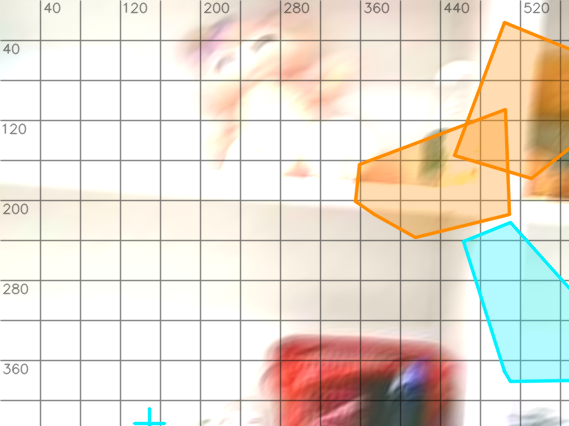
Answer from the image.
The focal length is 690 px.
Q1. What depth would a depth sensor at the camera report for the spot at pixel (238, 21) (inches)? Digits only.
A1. 41.9

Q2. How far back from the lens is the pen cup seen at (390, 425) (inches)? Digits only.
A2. 31.5

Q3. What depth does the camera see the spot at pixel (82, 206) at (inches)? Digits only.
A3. 41.8

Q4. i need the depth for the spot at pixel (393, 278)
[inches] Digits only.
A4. 42.1

